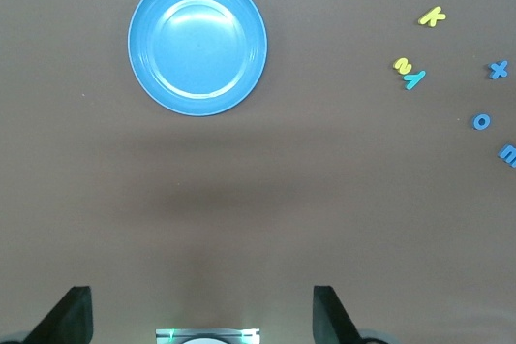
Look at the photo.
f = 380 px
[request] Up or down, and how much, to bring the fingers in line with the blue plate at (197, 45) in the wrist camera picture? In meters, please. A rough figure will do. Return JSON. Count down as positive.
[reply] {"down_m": -0.18}
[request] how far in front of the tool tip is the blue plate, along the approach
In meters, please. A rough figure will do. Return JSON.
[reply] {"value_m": 0.40}
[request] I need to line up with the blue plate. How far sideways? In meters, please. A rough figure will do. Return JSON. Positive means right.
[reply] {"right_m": -0.04}
